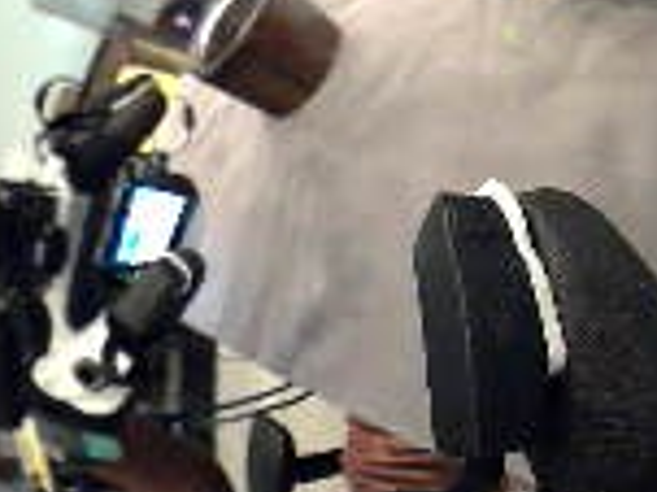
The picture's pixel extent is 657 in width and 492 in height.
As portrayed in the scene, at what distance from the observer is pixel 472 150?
20.5cm

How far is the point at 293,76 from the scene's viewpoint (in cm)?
30.7

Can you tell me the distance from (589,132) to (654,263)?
8.5 centimetres

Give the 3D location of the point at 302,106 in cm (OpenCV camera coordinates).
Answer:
(-3.1, -14.6, 34.7)

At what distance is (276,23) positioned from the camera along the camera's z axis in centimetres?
27.4

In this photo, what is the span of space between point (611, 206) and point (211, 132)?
536 millimetres

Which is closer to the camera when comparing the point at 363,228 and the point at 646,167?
the point at 646,167

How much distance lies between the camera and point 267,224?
35.2 centimetres

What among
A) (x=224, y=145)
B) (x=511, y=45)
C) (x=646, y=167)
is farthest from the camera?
(x=224, y=145)

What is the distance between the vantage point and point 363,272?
25.1 centimetres

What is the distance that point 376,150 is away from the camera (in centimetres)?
26.6

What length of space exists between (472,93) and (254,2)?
0.647 ft

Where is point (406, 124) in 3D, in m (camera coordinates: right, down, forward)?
(0.058, -0.096, 0.249)

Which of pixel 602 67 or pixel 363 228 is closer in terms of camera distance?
pixel 602 67

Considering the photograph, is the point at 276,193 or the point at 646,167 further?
the point at 276,193

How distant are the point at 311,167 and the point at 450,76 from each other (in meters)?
0.150

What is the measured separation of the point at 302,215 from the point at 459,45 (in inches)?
7.78

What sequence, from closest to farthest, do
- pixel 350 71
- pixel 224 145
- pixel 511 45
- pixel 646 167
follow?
pixel 646 167, pixel 511 45, pixel 350 71, pixel 224 145

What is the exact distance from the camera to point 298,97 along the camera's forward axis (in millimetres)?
332

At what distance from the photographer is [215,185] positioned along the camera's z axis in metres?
0.465

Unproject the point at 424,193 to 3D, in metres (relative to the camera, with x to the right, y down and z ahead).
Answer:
(0.065, -0.037, 0.226)

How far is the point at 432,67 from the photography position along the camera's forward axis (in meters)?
0.242

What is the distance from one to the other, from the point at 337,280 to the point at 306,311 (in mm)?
42
